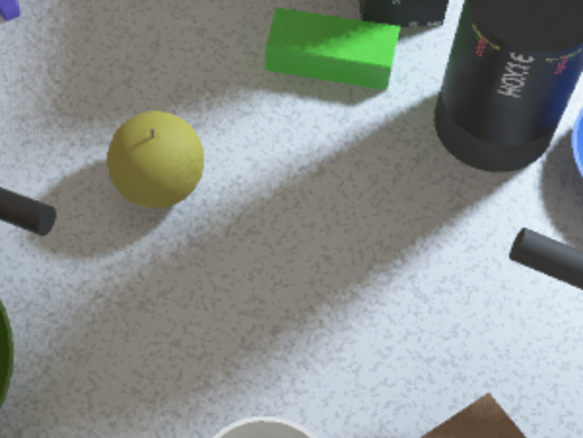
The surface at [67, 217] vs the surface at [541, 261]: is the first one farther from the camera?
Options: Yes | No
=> Yes
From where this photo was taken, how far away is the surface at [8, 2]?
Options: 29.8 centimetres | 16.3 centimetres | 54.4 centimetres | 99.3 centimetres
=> 99.3 centimetres
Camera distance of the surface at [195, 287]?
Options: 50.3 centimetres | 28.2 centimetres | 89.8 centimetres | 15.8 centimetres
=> 89.8 centimetres
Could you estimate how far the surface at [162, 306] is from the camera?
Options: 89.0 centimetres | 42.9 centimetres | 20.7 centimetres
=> 89.0 centimetres
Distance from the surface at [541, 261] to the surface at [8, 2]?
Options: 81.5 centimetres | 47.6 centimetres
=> 47.6 centimetres
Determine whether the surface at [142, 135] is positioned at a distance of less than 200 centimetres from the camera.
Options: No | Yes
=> Yes
